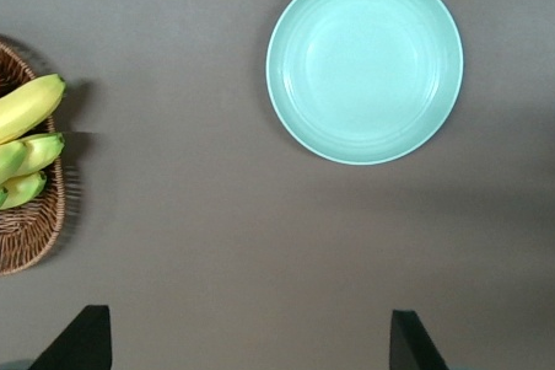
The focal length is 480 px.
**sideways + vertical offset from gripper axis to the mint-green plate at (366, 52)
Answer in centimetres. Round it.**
Go 10 cm right and 14 cm up.

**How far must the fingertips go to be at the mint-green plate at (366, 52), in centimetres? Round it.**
Something like 39 cm.

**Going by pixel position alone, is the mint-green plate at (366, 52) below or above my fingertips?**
In the frame, the mint-green plate at (366, 52) is above the fingertips.

